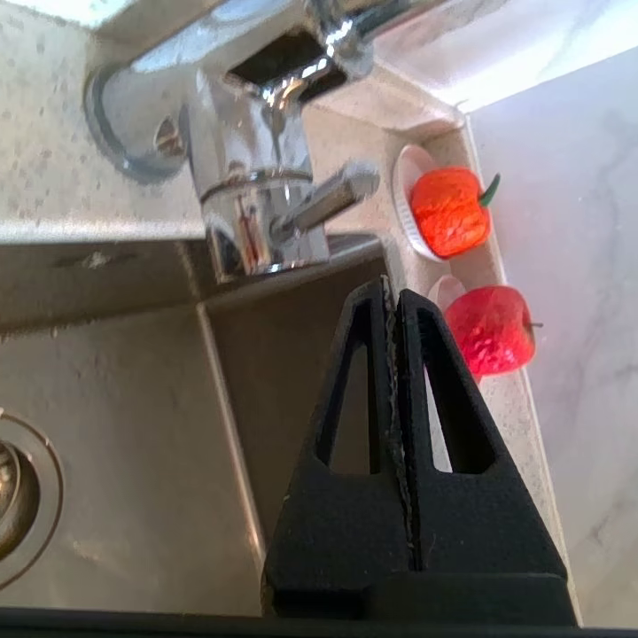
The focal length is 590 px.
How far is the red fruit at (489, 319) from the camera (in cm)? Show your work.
Actual span ≈ 7.5 cm
Edges: (475, 289), (513, 370)
Apparent span = sqrt((513 - 475)^2 + (370 - 289)^2) = 89 px
Depth = focal length * actual span / apparent span = 590 * 7.5 / 89 = 49.7 cm
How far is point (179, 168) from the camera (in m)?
0.27
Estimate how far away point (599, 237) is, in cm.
51.0
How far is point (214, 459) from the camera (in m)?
0.56
